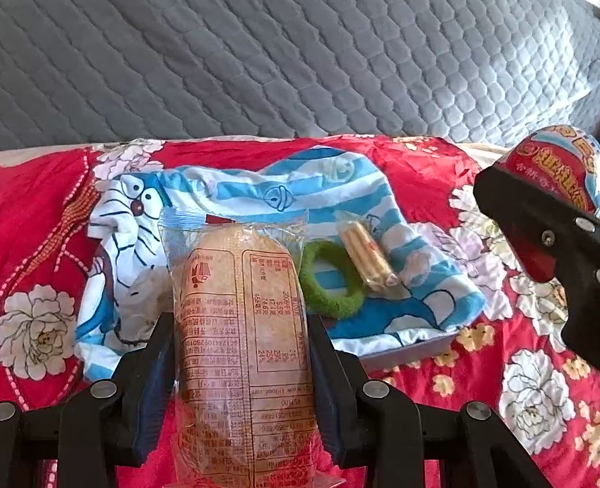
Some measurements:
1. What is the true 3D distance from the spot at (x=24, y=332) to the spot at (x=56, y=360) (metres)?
about 0.042 m
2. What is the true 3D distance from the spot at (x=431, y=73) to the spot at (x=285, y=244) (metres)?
about 0.674 m
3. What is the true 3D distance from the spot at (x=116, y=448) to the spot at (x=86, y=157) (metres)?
about 0.459 m
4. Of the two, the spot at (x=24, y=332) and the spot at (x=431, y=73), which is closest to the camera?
the spot at (x=24, y=332)
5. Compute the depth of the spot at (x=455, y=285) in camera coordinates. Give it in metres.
about 0.279 m
